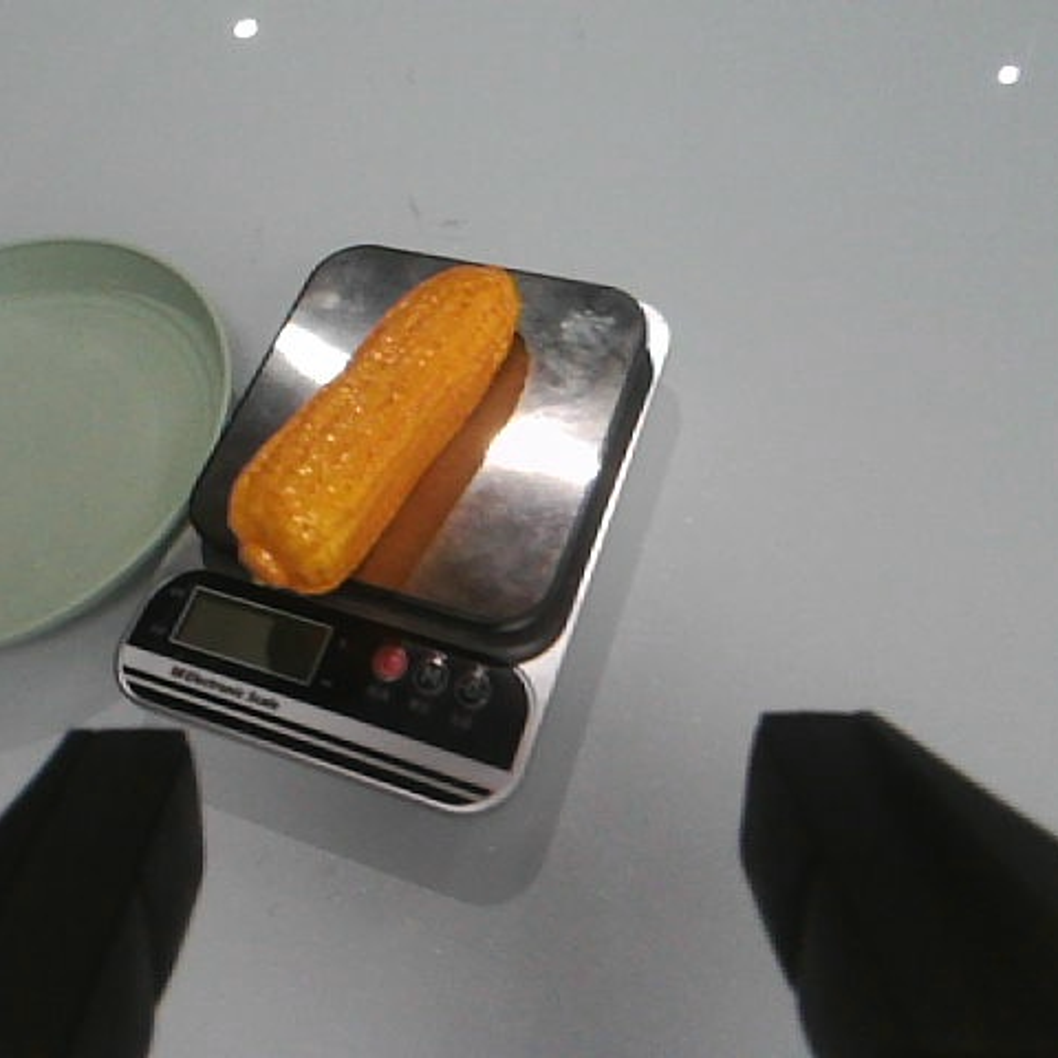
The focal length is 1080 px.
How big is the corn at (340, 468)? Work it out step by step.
Physical size ≈ 13.2 cm
Endpoints: (254, 574), (501, 272)
Size in the image = √((501 − 254)² + (574 − 272)²) = 390 px
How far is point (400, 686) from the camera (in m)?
0.345
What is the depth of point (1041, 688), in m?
0.335
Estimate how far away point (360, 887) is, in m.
0.340
